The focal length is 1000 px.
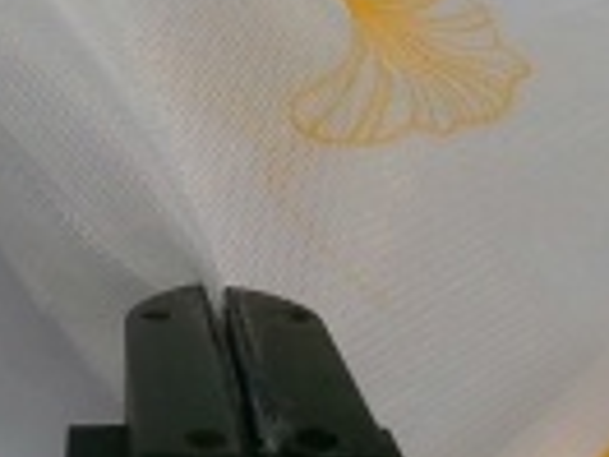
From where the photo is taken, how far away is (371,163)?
0.562 ft

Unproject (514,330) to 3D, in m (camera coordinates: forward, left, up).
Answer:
(0.176, -0.034, -0.017)

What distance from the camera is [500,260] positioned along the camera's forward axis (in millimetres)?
180

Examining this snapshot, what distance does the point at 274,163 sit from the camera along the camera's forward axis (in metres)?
0.157

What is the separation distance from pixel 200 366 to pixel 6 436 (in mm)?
36

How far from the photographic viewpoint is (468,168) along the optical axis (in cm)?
18.3

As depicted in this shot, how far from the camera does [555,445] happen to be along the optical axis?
0.174 metres

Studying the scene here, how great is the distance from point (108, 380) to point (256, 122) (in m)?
0.053

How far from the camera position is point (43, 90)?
12.1 centimetres

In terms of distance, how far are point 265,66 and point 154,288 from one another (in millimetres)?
54

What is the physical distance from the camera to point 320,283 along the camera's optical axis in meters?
0.155

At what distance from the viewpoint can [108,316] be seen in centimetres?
12.1

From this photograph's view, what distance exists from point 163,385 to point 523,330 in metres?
0.100

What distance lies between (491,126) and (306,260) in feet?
0.173

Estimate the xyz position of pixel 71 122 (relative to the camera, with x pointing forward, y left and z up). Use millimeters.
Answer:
(121, 28, 13)

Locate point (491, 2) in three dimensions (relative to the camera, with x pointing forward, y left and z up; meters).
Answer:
(0.203, -0.033, 0.041)

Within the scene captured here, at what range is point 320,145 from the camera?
16.6 centimetres

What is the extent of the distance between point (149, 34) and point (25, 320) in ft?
0.165
